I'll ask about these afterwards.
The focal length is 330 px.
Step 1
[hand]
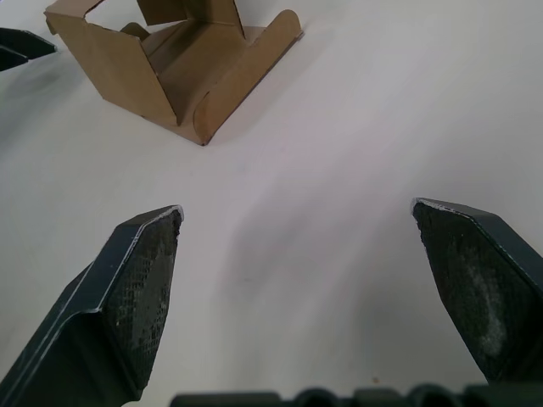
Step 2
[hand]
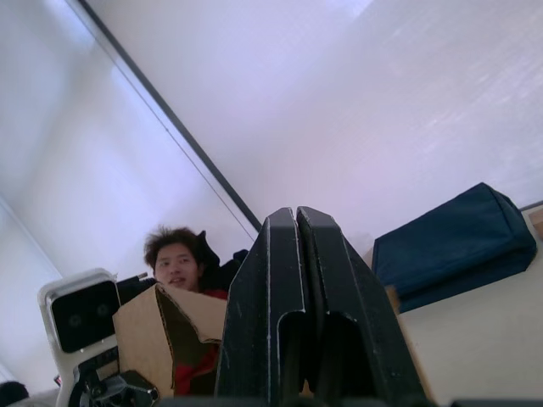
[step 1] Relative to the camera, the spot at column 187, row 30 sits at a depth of 25.8 cm.
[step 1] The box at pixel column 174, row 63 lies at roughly 23.3 cm from the camera.
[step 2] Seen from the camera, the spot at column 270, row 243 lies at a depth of 7.5 cm.
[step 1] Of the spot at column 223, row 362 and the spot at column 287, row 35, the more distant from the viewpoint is the spot at column 287, row 35.
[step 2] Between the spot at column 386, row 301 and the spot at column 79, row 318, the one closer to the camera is the spot at column 386, row 301.
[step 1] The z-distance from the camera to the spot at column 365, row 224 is 12.8 cm.
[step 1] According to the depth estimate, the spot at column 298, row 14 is 22.2 cm from the camera.
